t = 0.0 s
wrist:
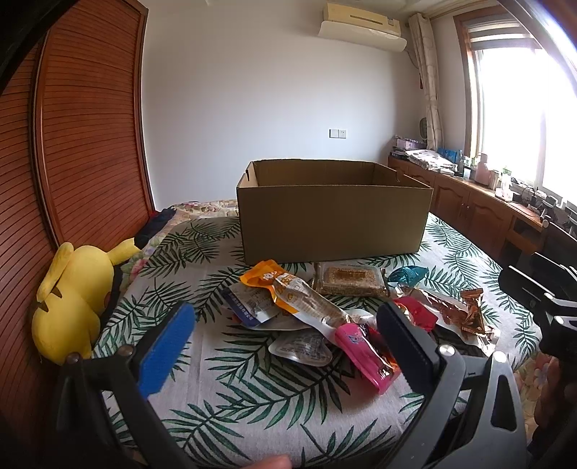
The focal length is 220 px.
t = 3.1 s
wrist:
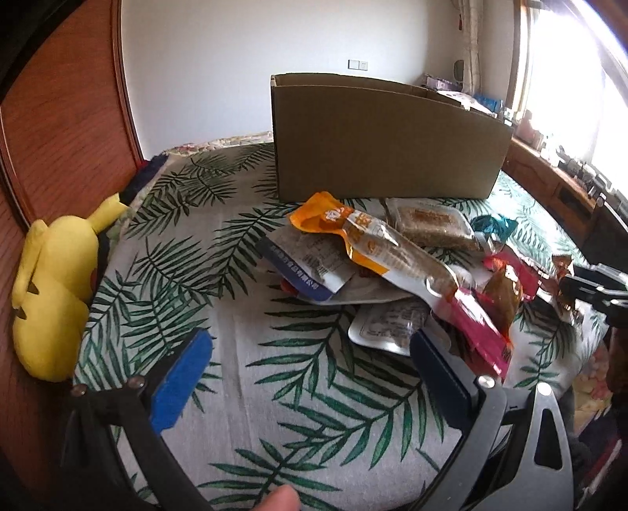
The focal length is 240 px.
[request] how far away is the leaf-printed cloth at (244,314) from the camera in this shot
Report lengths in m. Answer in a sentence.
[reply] Along the camera's viewing axis, the leaf-printed cloth at (244,314) is 0.160 metres out.
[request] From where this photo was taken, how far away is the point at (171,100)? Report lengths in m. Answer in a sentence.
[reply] Seen from the camera, the point at (171,100) lies at a depth of 1.392 metres.
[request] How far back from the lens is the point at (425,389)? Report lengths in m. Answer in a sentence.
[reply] From the lens, the point at (425,389) is about 0.123 metres away.
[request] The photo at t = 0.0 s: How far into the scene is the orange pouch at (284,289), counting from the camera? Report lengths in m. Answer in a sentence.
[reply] The distance between the lens and the orange pouch at (284,289) is 0.236 metres.
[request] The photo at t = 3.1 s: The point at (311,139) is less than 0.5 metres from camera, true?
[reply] yes
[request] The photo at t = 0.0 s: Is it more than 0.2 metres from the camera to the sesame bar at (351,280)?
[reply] yes
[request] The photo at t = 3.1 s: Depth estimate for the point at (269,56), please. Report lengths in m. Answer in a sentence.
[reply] Seen from the camera, the point at (269,56) lies at a depth of 1.348 metres.
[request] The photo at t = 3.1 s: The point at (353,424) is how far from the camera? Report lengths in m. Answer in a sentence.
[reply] In camera coordinates, the point at (353,424) has a depth of 0.111 metres.
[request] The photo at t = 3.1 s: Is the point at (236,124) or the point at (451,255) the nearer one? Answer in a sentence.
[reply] The point at (236,124) and the point at (451,255) differ in depth, and the closer of them is the point at (451,255).
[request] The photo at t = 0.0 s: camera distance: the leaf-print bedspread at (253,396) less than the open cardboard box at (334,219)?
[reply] yes
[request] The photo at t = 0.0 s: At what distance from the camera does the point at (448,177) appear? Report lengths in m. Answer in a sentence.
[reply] Seen from the camera, the point at (448,177) lies at a depth of 1.292 metres.
